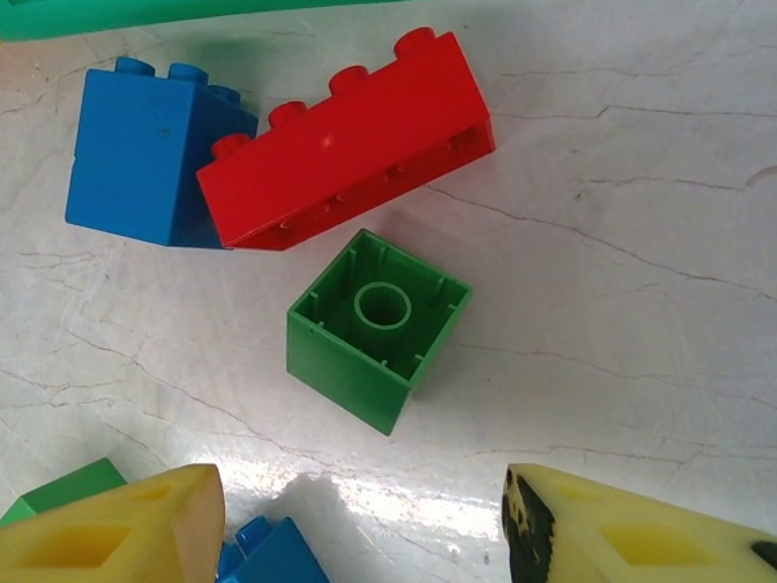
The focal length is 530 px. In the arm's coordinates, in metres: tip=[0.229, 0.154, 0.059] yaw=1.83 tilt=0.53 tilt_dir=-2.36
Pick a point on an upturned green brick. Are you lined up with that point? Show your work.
Upturned green brick: at (374, 324)
Where the gripper would land: (413, 423)
Offset right in the image: about -0.004 m
Offset up in the image: about 0.028 m
Image right, in the arm's axes = (cos(yaw), sin(yaw)) = (cos(1.83), sin(1.83)) = (-0.256, 0.967)
Image up, in the arm's axes = (-sin(yaw), cos(yaw)) = (-0.967, -0.256)
Move = offset right * image right + offset up * image up = -0.004 * (-0.256, 0.967) + 0.028 * (-0.967, -0.256) = (-0.026, -0.011) m
New position = tip + move = (0.229, 0.154) + (-0.026, -0.011) = (0.203, 0.143) m
Length of the move = sqrt((-0.026)^2 + (-0.011)^2) = 0.028 m
Lined up (within 0.02 m)? 0.028 >= 0.02, so no
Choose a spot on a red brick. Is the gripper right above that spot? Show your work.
Red brick: at (347, 142)
Where the gripper would land: (413, 423)
Offset right in the image: about -0.007 m
Offset up in the image: about 0.066 m
Image right, in the arm's axes = (cos(yaw), sin(yaw)) = (cos(1.83), sin(1.83)) = (-0.256, 0.967)
Image up, in the arm's axes = (-sin(yaw), cos(yaw)) = (-0.967, -0.256)
Move = offset right * image right + offset up * image up = -0.007 * (-0.256, 0.967) + 0.066 * (-0.967, -0.256) = (-0.062, -0.024) m
New position = tip + move = (0.229, 0.154) + (-0.062, -0.024) = (0.167, 0.130) m
Length of the move = sqrt((-0.062)^2 + (-0.024)^2) = 0.066 m
Lined up (within 0.02 m)? 0.066 >= 0.02, so no
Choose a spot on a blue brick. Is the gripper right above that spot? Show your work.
Blue brick: at (151, 155)
Where the gripper would land: (413, 423)
Offset right in the image: about -0.056 m
Offset up in the image: about 0.067 m
Image right, in the arm's axes = (cos(yaw), sin(yaw)) = (cos(1.83), sin(1.83)) = (-0.256, 0.967)
Image up, in the arm's axes = (-sin(yaw), cos(yaw)) = (-0.967, -0.256)
Move = offset right * image right + offset up * image up = -0.056 * (-0.256, 0.967) + 0.067 * (-0.967, -0.256) = (-0.050, -0.071) m
New position = tip + move = (0.229, 0.154) + (-0.050, -0.071) = (0.179, 0.083) m
Length of the move = sqrt((-0.050)^2 + (-0.071)^2) = 0.087 m
Lined up (within 0.02 m)? 0.087 >= 0.02, so no
